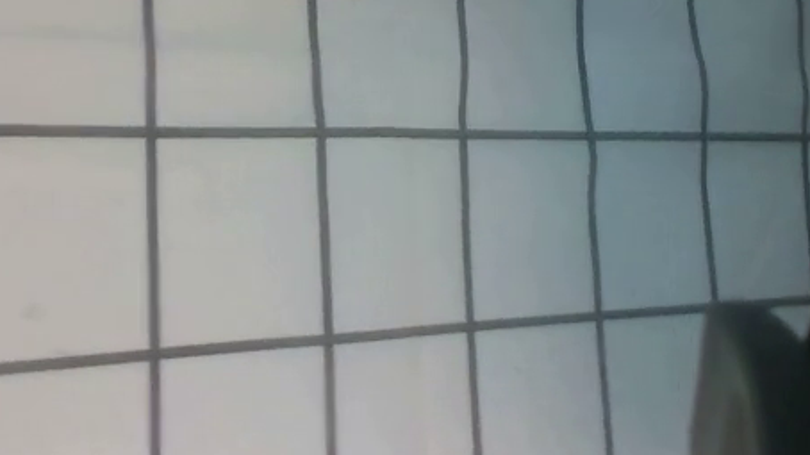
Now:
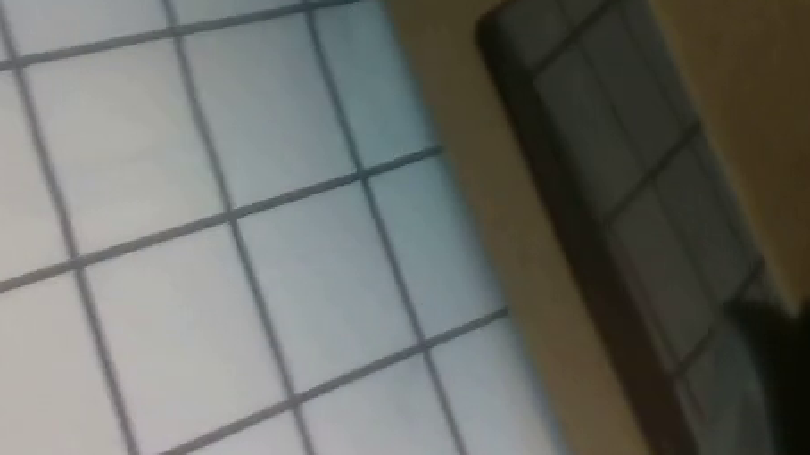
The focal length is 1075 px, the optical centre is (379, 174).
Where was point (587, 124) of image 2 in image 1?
out of view
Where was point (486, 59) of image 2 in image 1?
out of view
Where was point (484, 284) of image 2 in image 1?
out of view
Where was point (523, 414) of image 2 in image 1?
out of view
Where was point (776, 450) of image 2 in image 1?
on the gripper
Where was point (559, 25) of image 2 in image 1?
out of view
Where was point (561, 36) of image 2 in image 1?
out of view
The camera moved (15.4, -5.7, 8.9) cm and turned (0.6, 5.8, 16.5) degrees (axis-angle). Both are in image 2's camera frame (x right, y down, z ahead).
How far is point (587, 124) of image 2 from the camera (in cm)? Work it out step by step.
In image 1: out of view, so can't triangulate
Depth by eye: about 26.2 cm
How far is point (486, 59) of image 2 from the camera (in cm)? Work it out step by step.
In image 1: out of view, so can't triangulate
Depth by eye: about 28.1 cm
